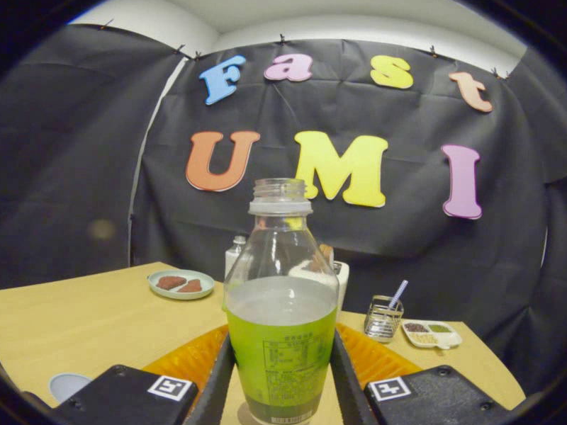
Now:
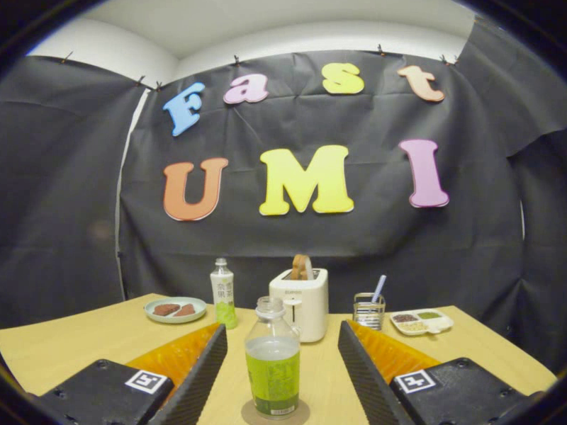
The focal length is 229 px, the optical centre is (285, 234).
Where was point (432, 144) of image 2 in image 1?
[475, 154]
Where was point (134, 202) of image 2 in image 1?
[155, 165]
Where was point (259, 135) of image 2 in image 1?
[296, 115]
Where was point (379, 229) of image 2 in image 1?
[407, 230]
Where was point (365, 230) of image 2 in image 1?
[392, 229]
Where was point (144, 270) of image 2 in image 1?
[155, 236]
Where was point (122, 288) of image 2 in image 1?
[129, 253]
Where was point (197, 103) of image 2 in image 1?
[235, 75]
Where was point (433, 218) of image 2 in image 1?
[462, 230]
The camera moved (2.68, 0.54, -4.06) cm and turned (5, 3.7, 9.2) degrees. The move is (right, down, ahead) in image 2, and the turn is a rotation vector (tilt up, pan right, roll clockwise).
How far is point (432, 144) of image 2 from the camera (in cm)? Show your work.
In image 1: (475, 154)
Lens distortion: too large to triangulate
Depth ≈ 65.4 cm
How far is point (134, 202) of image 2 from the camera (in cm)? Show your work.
In image 1: (155, 165)
Lens distortion: too large to triangulate
Depth ≈ 93.5 cm
